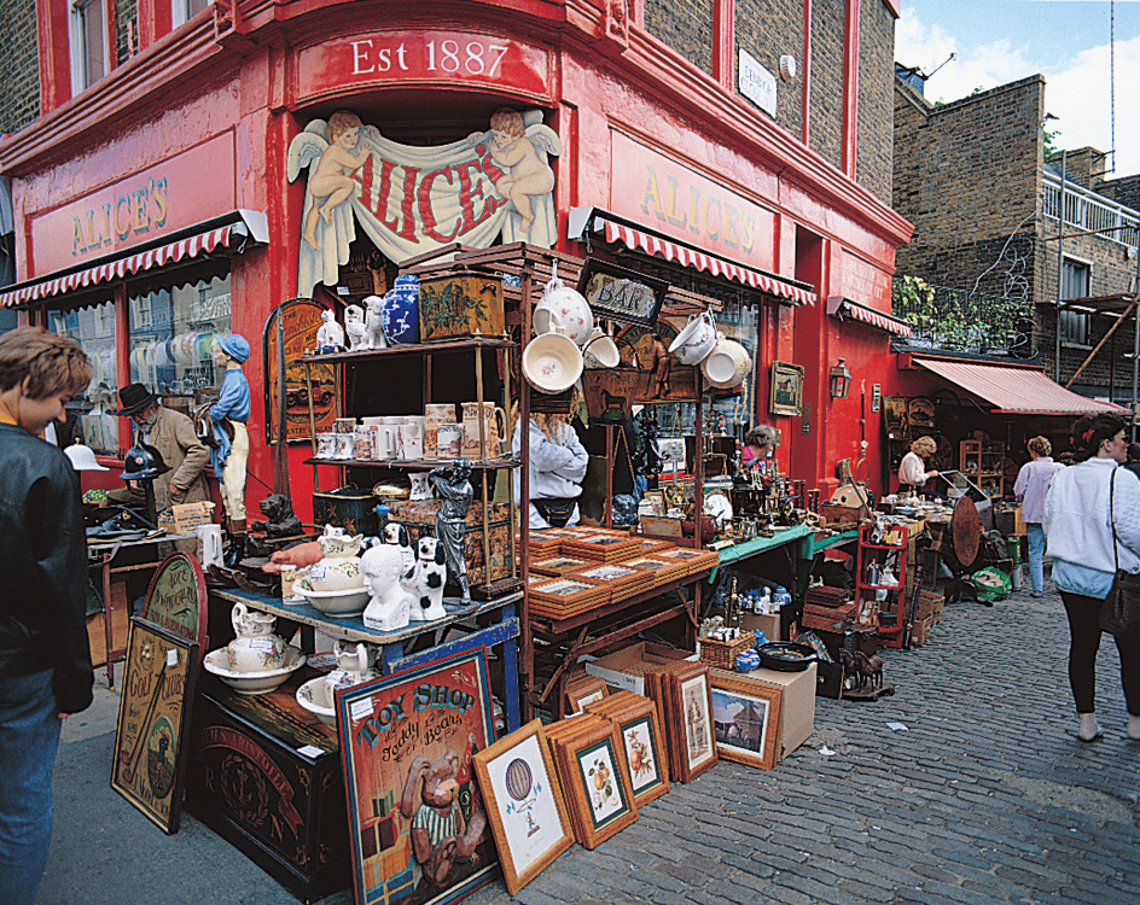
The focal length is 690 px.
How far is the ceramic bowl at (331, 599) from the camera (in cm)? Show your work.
Edges: (292, 589), (370, 599)
Real size: about 34.9 cm
Apparent size = sqrt((370 - 292)^2 + (599 - 589)^2) = 79 px
Distance from the camera = focal length * real size / apparent size = 690 * 34.9 / 79 = 304.8 cm
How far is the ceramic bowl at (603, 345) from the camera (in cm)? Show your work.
Edges: (598, 327), (598, 368)
Real size: about 28.3 cm
Apparent size = 368 - 327 = 41 px
Distance from the camera = focal length * real size / apparent size = 690 * 28.3 / 41 = 476.3 cm
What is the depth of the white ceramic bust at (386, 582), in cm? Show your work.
Edges: (384, 544), (389, 630)
Real size: about 36.8 cm
Apparent size = sqrt((389 - 384)^2 + (630 - 544)^2) = 86 px
Distance from the camera = focal length * real size / apparent size = 690 * 36.8 / 86 = 295.3 cm
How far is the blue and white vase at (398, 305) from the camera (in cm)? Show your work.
Edges: (400, 275), (401, 343)
Real size: about 35.4 cm
Apparent size = sqrt((401 - 400)^2 + (343 - 275)^2) = 68 px
Distance from the camera = focal length * real size / apparent size = 690 * 35.4 / 68 = 359.2 cm
